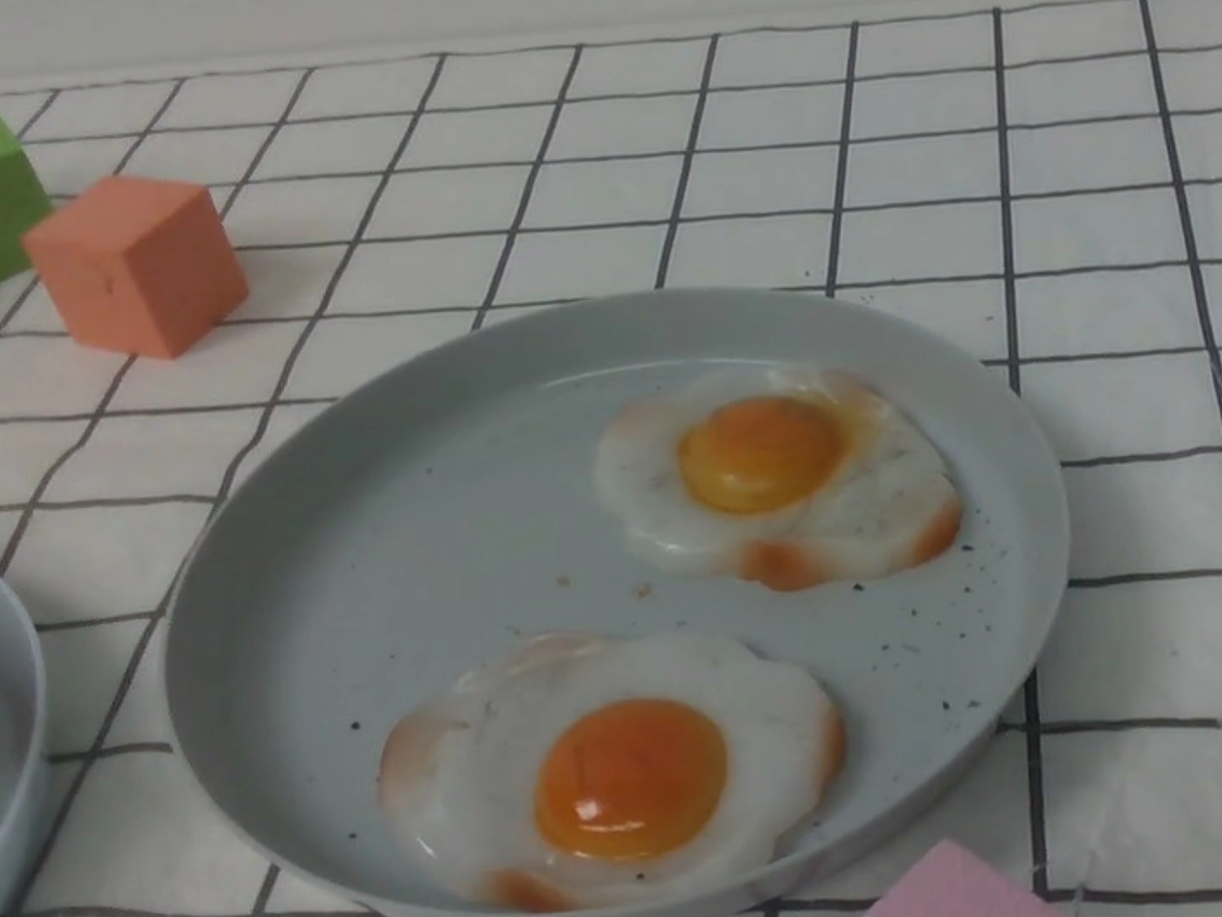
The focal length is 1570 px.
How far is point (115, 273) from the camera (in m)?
0.418
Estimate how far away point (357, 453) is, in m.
0.374
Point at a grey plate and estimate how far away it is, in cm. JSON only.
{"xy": [413, 543], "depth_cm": 36.2}
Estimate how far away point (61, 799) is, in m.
0.320
